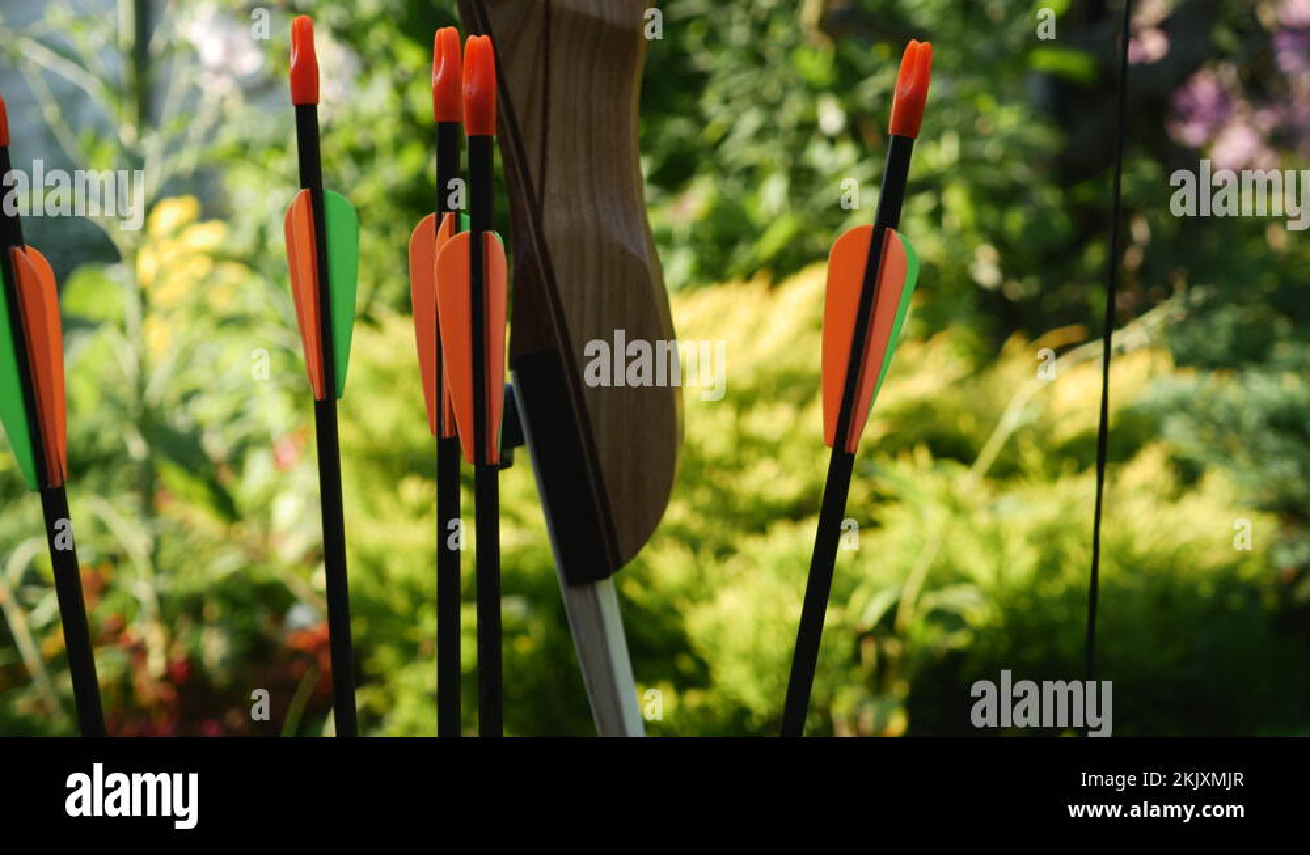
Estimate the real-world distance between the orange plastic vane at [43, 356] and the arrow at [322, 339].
9.1 cm
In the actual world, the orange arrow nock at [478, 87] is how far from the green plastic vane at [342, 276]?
8.8 cm
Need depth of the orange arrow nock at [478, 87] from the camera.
53.7 cm
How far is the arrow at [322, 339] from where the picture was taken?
58.0 cm
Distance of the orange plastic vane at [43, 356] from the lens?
57.1 cm
